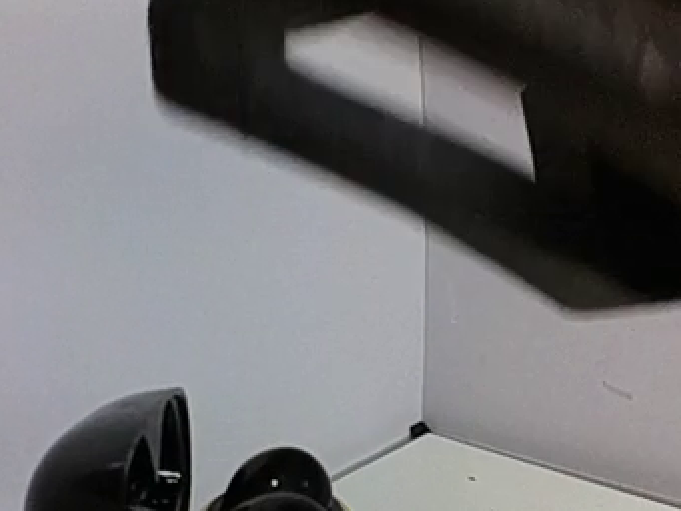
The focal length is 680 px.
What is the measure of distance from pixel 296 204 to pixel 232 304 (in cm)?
13.9

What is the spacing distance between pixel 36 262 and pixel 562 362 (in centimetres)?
64.3

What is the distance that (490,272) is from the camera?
0.912 metres

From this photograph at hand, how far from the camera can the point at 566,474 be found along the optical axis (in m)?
0.846

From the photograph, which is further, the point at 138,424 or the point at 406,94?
the point at 406,94

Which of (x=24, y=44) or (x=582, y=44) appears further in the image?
(x=24, y=44)

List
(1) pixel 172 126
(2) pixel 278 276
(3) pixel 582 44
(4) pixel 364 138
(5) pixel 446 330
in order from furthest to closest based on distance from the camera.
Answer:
1. (5) pixel 446 330
2. (2) pixel 278 276
3. (1) pixel 172 126
4. (4) pixel 364 138
5. (3) pixel 582 44

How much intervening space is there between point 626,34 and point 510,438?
3.061 feet

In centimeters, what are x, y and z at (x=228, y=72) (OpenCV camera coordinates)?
(-1.1, -1.9, 6.9)

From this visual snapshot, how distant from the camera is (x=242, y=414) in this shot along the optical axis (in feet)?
2.423

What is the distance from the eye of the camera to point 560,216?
0.087 m

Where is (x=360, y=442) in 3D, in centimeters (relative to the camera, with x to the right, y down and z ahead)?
(2.9, 25.3, 90.1)

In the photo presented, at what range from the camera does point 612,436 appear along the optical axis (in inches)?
31.81

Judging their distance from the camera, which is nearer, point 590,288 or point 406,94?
point 590,288

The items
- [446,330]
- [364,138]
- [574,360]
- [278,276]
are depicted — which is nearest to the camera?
[364,138]

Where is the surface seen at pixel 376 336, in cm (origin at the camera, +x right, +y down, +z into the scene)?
(4.8, 10.8, 90.5)

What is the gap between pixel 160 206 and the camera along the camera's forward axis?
2.083 ft

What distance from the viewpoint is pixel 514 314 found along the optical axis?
891 mm

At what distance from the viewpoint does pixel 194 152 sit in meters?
0.660

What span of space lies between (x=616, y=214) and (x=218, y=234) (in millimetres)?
622

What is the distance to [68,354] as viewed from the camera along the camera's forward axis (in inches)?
22.65

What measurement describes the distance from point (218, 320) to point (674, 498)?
603mm

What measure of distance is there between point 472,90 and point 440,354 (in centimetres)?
37.6
